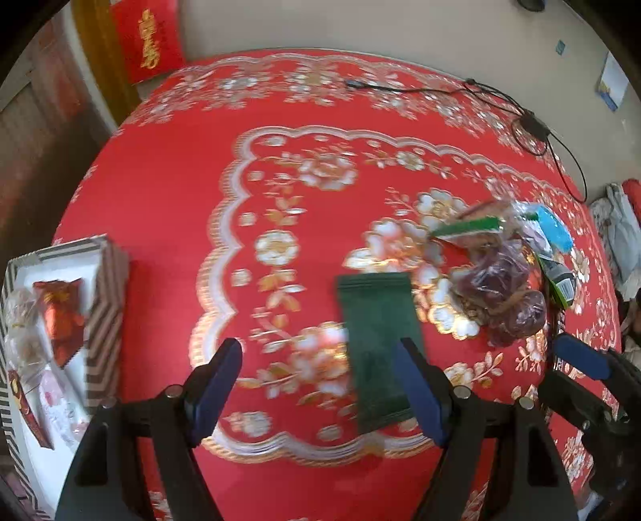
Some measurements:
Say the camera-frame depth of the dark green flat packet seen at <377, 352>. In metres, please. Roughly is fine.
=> It's about 0.14 metres away.
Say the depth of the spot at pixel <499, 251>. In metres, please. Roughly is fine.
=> It's about 0.13 metres away.
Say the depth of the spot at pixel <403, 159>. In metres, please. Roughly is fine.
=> It's about 0.21 metres away.
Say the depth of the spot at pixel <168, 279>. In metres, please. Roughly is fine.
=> It's about 0.15 metres away.
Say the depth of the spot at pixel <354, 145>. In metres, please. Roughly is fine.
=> It's about 0.21 metres away.
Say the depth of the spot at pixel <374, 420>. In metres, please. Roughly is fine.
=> It's about 0.13 metres away.
